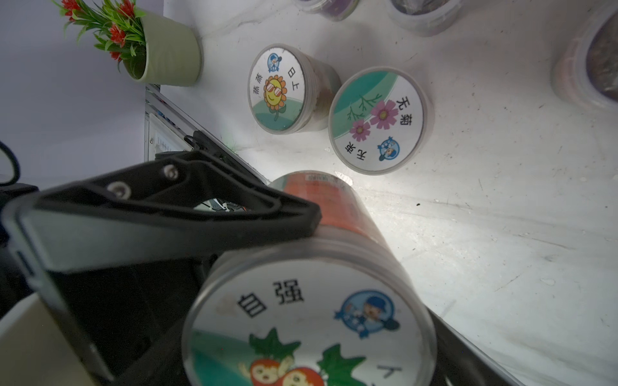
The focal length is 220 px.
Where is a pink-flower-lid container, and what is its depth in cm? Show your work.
Position in the image: (380, 117)
Opposite edges: (335, 96), (419, 144)
Span in the image = √((419 - 335)² + (144 - 96)²) = 97 px
Actual span ≈ 8.1 cm
Distance = focal length · actual span / span in the image = 220 · 8.1 / 97 = 18.4 cm
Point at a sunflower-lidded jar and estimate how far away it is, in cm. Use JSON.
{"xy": [294, 85], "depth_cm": 21.5}
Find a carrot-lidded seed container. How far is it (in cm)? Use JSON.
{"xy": [307, 311], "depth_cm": 6.0}
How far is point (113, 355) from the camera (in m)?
0.082
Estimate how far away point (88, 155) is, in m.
0.515
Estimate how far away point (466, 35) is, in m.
0.204
